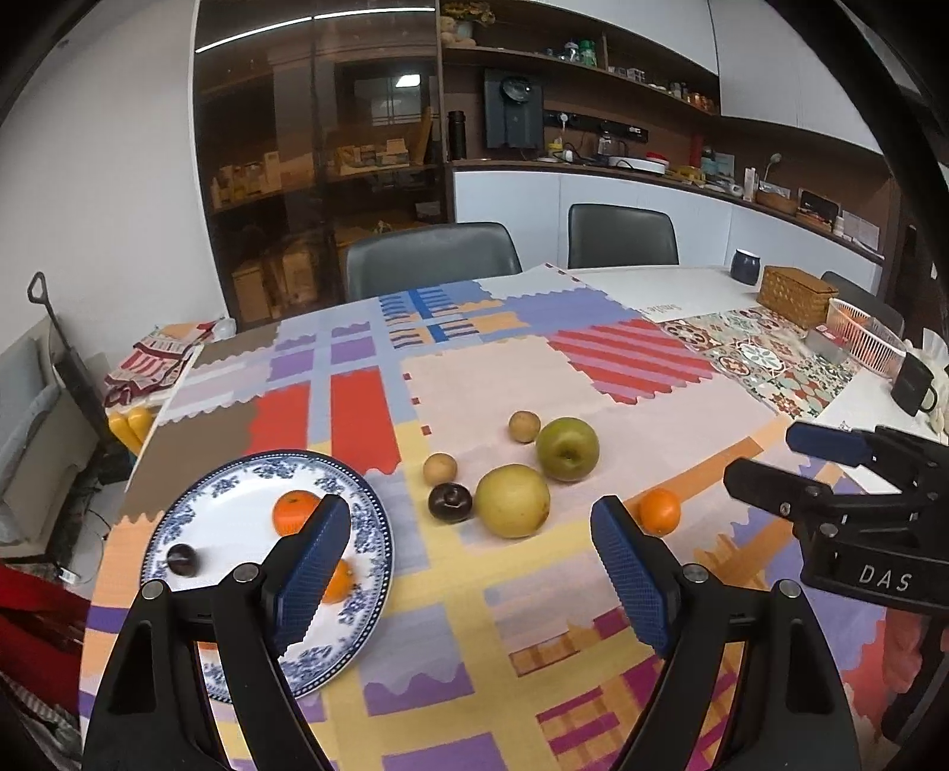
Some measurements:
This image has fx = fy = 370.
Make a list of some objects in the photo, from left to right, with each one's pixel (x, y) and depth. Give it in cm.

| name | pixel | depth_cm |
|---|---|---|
| blue and white plate | [226, 515] | 24.3 |
| orange tangerine | [293, 509] | 21.8 |
| orange tangerine | [341, 583] | 18.6 |
| gray chair | [389, 263] | 66.8 |
| green apple | [512, 501] | 21.6 |
| black coffee machine | [513, 102] | 114.6 |
| green apple | [567, 448] | 25.4 |
| gray chair | [601, 235] | 88.6 |
| orange tangerine | [659, 510] | 21.7 |
| black mug | [745, 265] | 73.2 |

